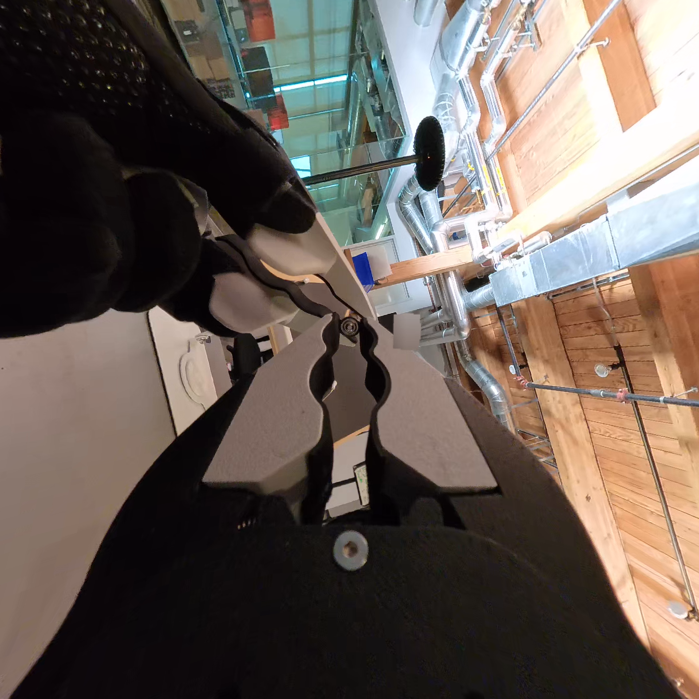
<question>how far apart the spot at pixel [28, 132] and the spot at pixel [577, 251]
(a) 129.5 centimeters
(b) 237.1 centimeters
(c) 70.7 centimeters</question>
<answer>b</answer>
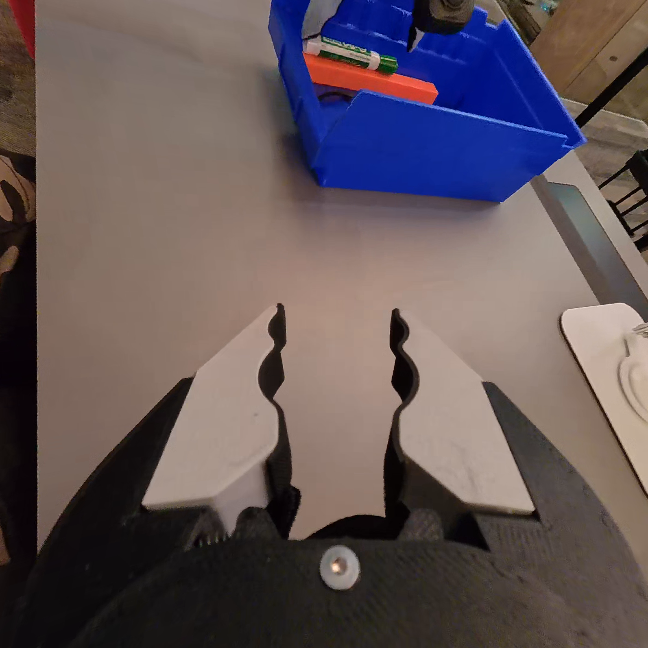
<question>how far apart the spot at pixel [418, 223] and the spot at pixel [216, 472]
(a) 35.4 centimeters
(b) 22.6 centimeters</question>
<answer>a</answer>
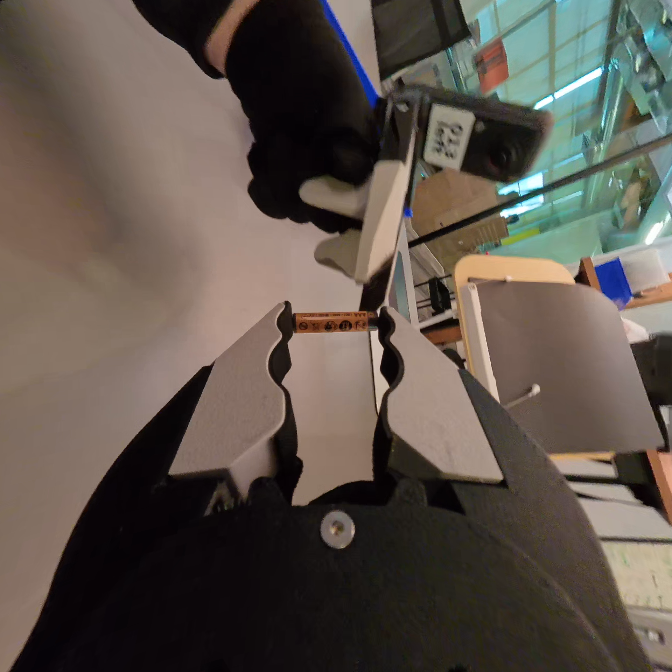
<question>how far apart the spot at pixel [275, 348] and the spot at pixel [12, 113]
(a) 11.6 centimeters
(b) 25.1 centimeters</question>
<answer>b</answer>
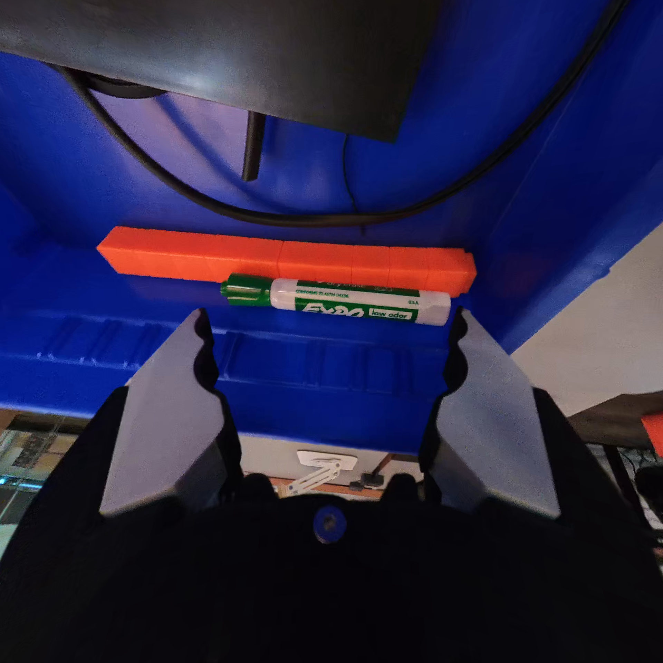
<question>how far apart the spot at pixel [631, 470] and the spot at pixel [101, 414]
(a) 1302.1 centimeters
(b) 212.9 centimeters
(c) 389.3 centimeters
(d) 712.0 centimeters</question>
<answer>c</answer>
